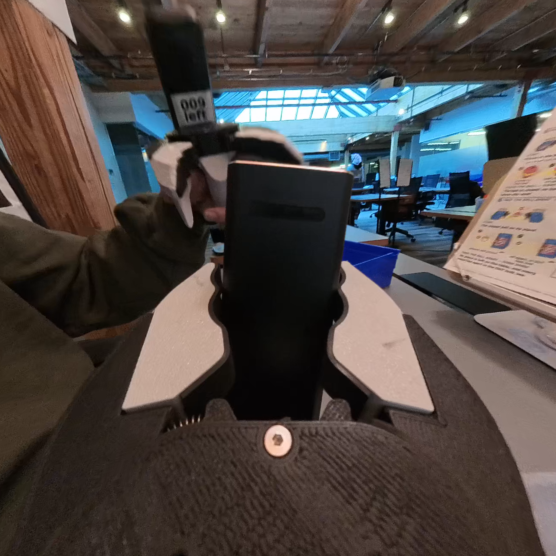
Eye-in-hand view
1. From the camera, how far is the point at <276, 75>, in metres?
The depth is 4.575 m.
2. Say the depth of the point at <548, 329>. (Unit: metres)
It's roughly 0.417 m from the lens.
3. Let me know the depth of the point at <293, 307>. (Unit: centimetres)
It's about 10.0 cm away.
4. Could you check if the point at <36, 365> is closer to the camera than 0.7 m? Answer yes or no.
yes
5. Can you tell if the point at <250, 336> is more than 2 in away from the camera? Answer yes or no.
yes
